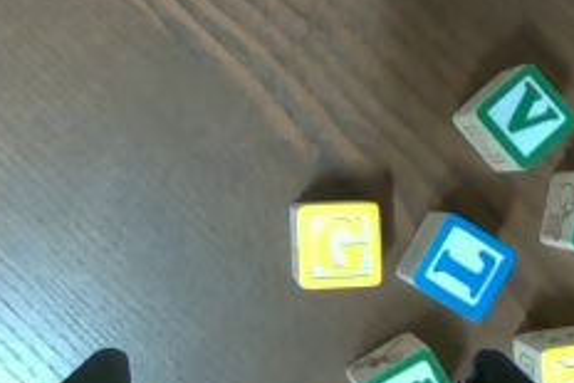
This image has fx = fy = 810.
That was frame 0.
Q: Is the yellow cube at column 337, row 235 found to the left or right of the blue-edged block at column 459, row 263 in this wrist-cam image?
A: Left
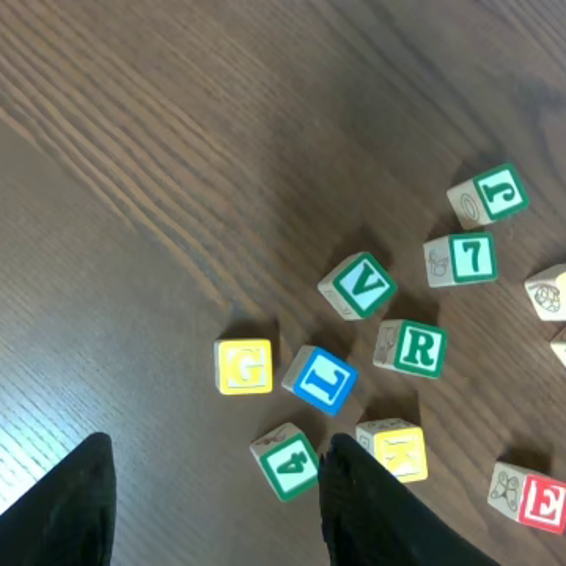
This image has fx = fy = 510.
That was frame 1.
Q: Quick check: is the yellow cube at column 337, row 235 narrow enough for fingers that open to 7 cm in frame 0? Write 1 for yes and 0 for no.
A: 1
